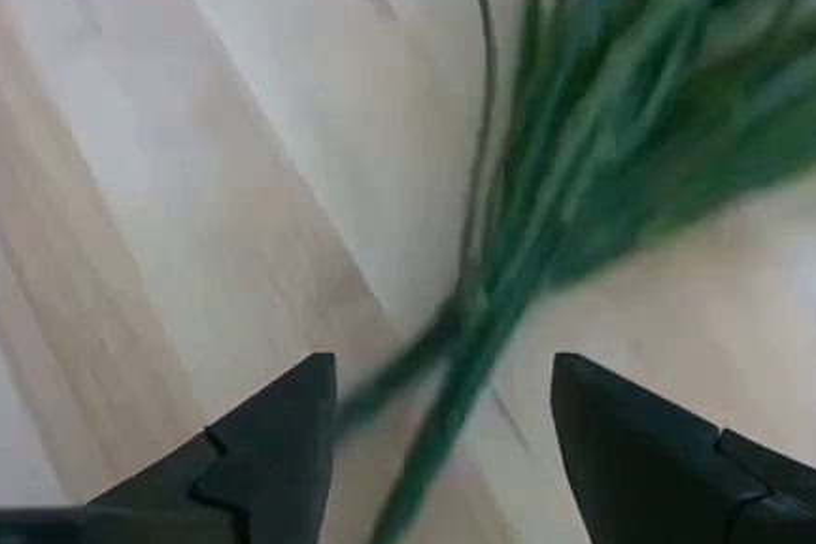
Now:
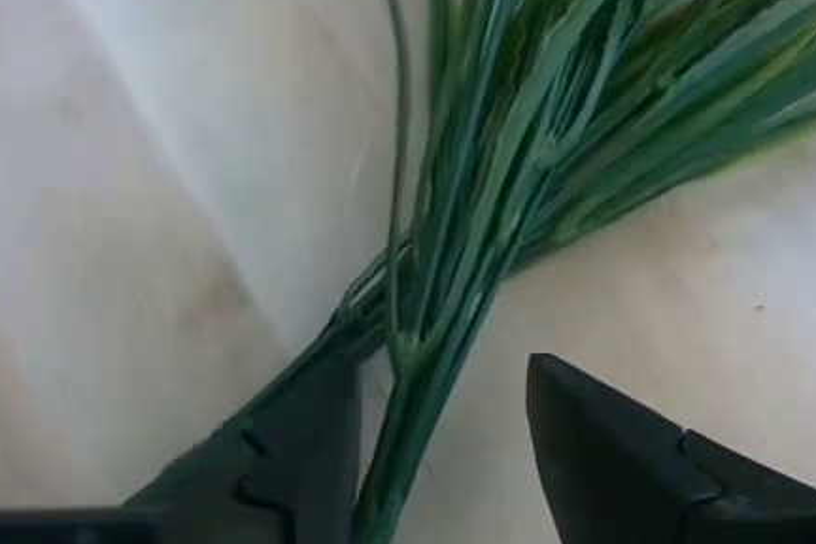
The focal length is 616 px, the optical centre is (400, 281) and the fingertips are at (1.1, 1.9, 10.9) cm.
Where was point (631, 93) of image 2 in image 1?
[702, 111]
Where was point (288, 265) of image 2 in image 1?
[399, 263]
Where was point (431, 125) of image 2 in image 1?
[510, 128]
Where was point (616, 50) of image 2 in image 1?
[679, 67]
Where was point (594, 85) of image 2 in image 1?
[655, 94]
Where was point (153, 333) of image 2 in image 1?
[286, 318]
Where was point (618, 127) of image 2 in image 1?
[690, 142]
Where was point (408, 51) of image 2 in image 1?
[497, 64]
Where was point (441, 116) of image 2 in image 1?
[519, 121]
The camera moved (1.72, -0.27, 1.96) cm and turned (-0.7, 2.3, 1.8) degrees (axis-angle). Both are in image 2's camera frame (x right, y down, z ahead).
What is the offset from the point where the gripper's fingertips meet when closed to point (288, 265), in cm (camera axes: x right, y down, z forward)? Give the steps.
In image 1: (399, 263)
Lens distortion: small
Without the rotation = (399, 263) rotated by (0.7, -2.3, -1.8) degrees = (374, 256)
Disparity in x = 374 - 288 = 86 px
Pixels from centre = 374 - 400 = -26 px
Depth = (focal length * move right - pixels from centre * move ahead) / disparity = (616 * 1.72 - (-26) * 1.96) / 86 = (1059.52 - (-50.96)) / 86 = 1110.48 / 86 = 12.9 cm
Right of the camera = (x - centre x) * depth / focal length = (288 - 400) * 12.9 / 616 = -2.3 cm
Down from the camera = (y - centre y) * depth / focal length = (265 - 281) * 12.9 / 616 = -0.3 cm
Offset = (right, down, depth) - fingertips = (-2.3, -0.3, 12.9) - (1.1, 1.9, 10.9) = (-3.4, -2.2, 2.0) cm
Between the fingers? no
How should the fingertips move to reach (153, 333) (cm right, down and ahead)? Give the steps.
In image 1: (286, 318)
Lens distortion: small
Without the rotation = (286, 318) rotated by (0.7, -2.3, -1.8) degrees = (261, 315)
Disparity in x = 261 - 153 = 108 px
Pixels from centre = 261 - 400 = -139 px
Depth = (focal length * move right - pixels from centre * move ahead) / disparity = (616 * 1.72 - (-139) * 1.96) / 108 = (1059.52 - (-272.44)) / 108 = 1331.96 / 108 = 12.3 cm
Right of the camera = (x - centre x) * depth / focal length = (153 - 400) * 12.3 / 616 = -4.9 cm
Down from the camera = (y - centre y) * depth / focal length = (333 - 281) * 12.3 / 616 = 1.0 cm
Offset = (right, down, depth) - fingertips = (-4.9, 1.0, 12.3) - (1.1, 1.9, 10.9) = (-6.0, -0.9, 1.4) cm
Between the fingers? no
